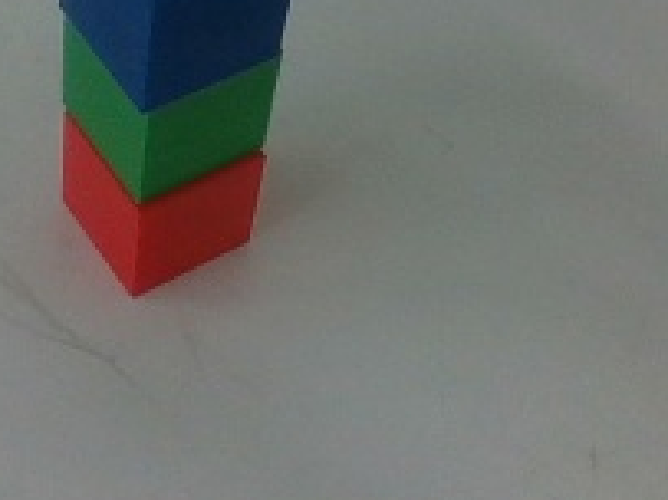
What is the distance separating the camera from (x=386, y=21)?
62.8 centimetres

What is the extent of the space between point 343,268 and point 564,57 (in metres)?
0.153

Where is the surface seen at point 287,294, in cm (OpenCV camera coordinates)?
(-1.7, 1.6, 54.2)

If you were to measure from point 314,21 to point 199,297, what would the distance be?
0.485ft

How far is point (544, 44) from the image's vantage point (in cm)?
63.8

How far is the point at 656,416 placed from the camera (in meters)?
0.543

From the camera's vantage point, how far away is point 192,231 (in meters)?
0.520

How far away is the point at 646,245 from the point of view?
23.07 inches

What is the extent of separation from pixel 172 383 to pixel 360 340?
0.230ft

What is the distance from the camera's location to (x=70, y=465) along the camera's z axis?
0.489 meters

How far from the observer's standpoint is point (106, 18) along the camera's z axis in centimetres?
43.0

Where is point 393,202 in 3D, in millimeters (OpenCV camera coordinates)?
(23, -18, 574)

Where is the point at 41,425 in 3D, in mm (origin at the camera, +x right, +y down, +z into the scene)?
(-97, 58, 495)

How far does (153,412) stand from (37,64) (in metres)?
0.158

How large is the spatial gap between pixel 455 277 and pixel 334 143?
0.074 meters

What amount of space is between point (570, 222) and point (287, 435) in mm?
151

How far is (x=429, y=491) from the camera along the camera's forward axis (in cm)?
50.8

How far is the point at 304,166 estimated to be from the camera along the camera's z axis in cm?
57.6
